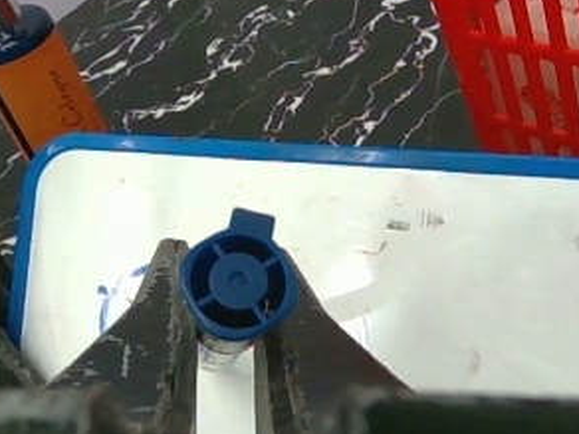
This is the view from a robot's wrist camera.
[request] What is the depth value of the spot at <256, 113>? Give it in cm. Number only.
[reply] 54.8
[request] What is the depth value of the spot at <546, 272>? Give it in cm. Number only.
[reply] 21.3
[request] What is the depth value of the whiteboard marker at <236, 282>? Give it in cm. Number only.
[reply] 9.4
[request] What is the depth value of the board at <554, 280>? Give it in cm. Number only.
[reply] 21.2
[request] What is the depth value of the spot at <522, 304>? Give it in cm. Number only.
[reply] 21.5
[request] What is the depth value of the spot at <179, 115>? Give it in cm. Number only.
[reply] 57.1
